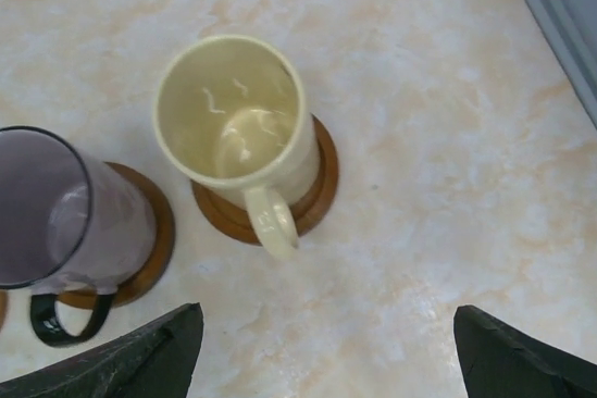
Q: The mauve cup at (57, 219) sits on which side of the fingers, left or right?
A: I'd say left.
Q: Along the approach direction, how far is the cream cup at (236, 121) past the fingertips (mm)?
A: Close to 182 millimetres.
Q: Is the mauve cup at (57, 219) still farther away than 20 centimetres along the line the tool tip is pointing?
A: No
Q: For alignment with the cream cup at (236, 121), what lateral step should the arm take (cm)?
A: 6.7 centimetres left, approximately.
